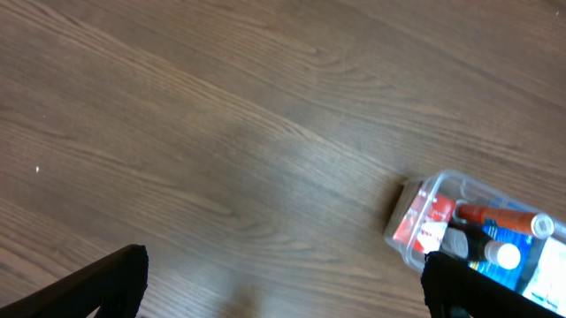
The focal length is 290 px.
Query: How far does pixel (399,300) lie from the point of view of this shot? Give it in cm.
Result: 44.5 cm
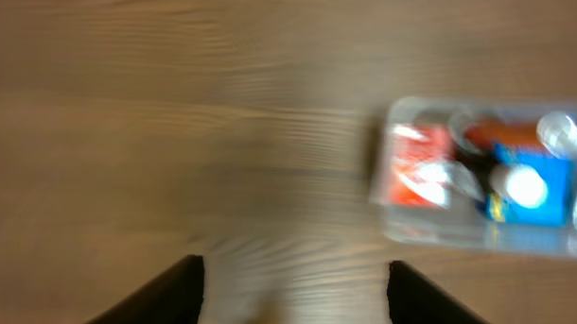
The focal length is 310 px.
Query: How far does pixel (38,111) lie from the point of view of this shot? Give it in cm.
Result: 37.5 cm
